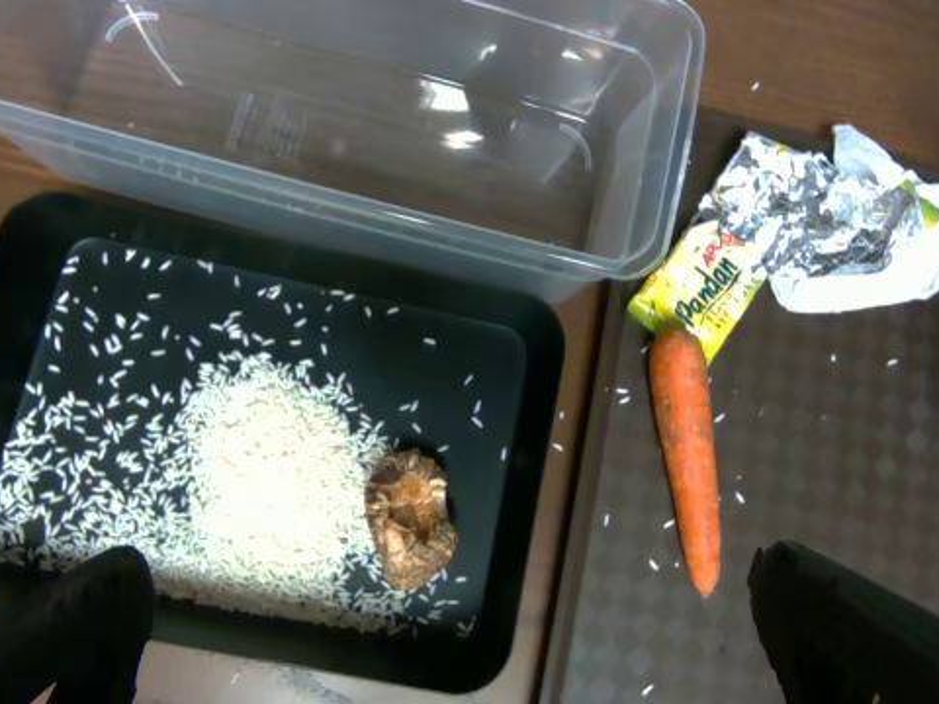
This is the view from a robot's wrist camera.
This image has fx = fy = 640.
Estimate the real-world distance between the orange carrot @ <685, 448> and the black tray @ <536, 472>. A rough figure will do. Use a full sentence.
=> The direct distance between the orange carrot @ <685, 448> and the black tray @ <536, 472> works out to 8 cm.
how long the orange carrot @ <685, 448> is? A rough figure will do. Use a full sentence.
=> Judging from the image, the orange carrot @ <685, 448> is about 14 cm long.
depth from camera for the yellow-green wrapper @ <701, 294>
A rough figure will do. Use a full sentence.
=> Looking through the camera, the yellow-green wrapper @ <701, 294> is about 34 cm away.
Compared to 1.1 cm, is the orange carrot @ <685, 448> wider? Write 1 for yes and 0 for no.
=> 1
